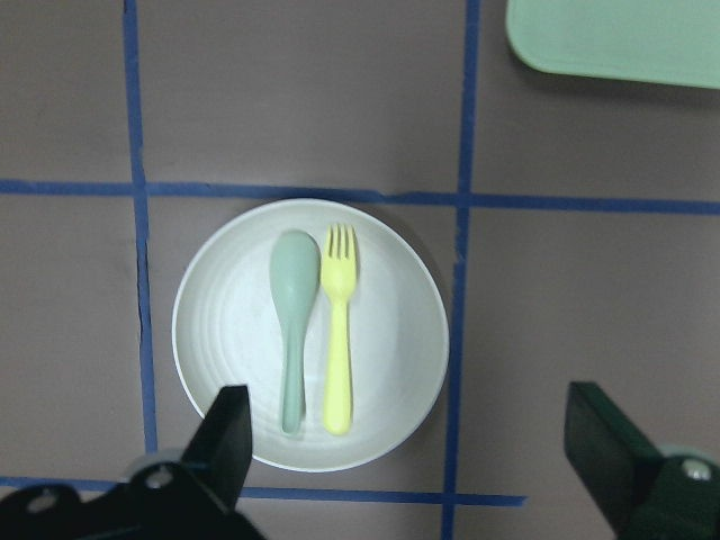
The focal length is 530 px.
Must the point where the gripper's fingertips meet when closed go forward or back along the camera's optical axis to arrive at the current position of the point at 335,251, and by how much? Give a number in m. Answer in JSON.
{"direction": "forward", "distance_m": 0.218}

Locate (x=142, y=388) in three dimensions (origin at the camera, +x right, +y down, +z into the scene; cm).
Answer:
(-17.6, 9.3, 40.7)

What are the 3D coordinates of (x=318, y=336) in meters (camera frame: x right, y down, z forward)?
(-0.038, 0.052, 0.401)

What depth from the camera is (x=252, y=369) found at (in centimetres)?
40.5

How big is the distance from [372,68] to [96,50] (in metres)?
0.191

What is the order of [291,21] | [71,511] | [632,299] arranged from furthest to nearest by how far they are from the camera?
[632,299] → [291,21] → [71,511]

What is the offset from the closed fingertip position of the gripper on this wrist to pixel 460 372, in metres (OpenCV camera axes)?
(0.059, 0.042, 0.247)

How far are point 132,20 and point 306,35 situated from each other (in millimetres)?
120

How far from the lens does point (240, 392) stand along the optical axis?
0.137 metres

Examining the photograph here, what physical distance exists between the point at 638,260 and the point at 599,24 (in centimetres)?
16.9

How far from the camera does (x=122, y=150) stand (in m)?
0.374

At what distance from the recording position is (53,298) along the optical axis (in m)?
0.394

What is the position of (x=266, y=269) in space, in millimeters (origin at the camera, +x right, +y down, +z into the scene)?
(-76, 1, 389)

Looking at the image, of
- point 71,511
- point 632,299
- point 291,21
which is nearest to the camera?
point 71,511

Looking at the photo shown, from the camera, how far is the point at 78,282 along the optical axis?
0.391m

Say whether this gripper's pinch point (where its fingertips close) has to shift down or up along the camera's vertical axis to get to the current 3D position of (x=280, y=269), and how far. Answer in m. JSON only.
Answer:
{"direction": "up", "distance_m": 0.038}

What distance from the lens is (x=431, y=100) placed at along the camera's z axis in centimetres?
36.9

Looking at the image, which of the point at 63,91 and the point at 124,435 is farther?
the point at 124,435

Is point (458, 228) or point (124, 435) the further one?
point (124, 435)

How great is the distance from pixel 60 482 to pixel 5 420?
6.5 centimetres

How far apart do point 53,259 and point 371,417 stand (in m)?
0.267

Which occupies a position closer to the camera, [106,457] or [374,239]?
[374,239]

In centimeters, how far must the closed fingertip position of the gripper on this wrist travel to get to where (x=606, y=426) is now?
5.9

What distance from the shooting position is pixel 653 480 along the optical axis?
101mm

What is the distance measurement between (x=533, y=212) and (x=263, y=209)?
0.193 metres

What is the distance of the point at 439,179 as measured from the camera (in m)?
0.379

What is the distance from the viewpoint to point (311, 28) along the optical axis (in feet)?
1.182
